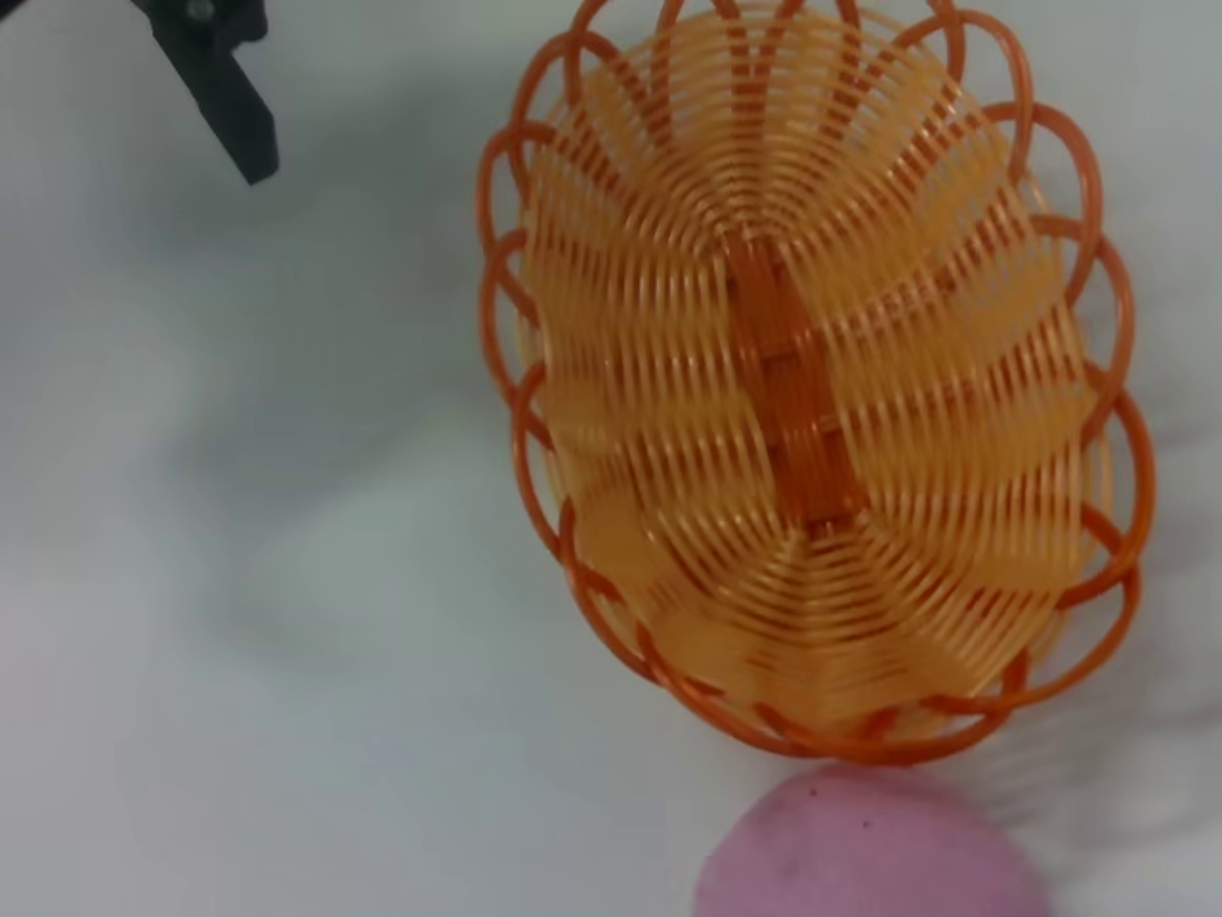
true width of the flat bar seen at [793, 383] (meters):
0.019
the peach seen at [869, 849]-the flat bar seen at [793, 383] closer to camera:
peach
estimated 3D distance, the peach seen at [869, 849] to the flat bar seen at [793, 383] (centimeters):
10.7
